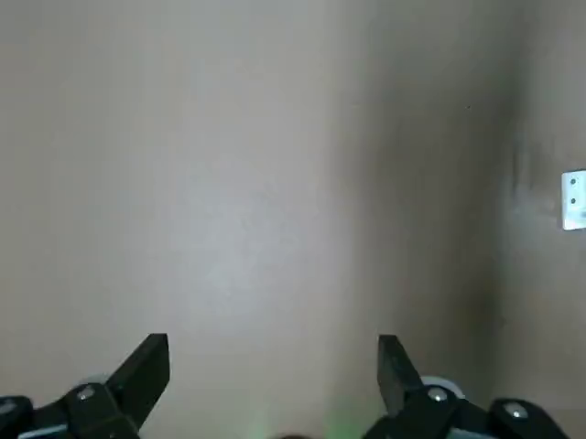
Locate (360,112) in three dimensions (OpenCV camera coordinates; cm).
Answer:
(10.8, -18.6, 58.5)

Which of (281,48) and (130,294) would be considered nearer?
(281,48)

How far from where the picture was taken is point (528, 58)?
570 mm

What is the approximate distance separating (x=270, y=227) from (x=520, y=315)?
0.484m

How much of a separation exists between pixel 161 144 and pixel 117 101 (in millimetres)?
100

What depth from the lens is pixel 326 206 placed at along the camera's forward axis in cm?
61.3

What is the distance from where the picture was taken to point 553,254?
24.61 inches

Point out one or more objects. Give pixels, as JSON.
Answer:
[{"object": "rack", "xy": [574, 200]}]

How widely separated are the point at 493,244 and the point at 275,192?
0.394 meters

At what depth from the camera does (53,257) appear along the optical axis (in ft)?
2.076

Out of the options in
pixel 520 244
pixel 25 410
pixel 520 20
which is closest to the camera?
pixel 25 410

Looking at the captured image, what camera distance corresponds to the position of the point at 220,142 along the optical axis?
59.5 cm

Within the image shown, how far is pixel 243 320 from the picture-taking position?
64.9 cm

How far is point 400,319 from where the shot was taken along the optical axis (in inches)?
25.48

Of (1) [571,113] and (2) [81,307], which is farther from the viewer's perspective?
(2) [81,307]

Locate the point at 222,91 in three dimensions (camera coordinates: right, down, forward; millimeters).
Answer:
(-118, -220, 581)

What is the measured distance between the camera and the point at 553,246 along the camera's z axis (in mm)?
623

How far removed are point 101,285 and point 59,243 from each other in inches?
4.10
